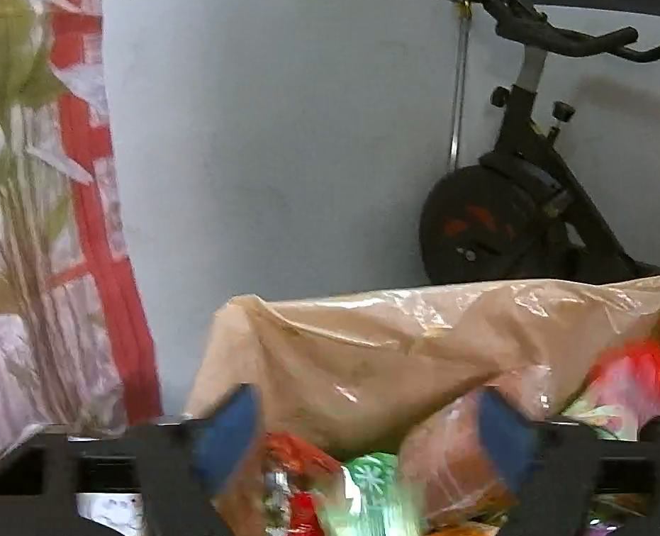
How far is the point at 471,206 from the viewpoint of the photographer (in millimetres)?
1336

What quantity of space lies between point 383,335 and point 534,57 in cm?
104.3

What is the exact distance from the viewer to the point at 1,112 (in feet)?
1.506

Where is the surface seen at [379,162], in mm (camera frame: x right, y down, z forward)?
(133, -288, 1420)

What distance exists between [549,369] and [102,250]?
57.9 centimetres

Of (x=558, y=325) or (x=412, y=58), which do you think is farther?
(x=412, y=58)

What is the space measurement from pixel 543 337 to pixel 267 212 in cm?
99.0

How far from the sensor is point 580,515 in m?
0.065

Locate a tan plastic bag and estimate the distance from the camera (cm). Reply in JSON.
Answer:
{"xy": [374, 350], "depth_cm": 29.8}

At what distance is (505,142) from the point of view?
3.988ft

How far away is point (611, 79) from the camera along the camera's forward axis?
118.5 cm

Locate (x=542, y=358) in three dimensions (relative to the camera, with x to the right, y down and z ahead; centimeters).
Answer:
(12.7, 5.5, 29.8)

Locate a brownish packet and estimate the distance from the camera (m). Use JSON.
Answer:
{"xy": [445, 464], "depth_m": 0.250}

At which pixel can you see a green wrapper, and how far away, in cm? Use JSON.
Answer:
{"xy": [370, 488], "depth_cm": 25.5}

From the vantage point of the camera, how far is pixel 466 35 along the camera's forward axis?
1496mm

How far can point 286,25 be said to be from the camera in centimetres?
111.9

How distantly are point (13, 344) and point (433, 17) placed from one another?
4.514ft

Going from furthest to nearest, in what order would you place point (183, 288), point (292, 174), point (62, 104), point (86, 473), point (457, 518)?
point (292, 174) → point (183, 288) → point (62, 104) → point (457, 518) → point (86, 473)

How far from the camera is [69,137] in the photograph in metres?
0.585

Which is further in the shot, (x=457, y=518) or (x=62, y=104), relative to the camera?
(x=62, y=104)
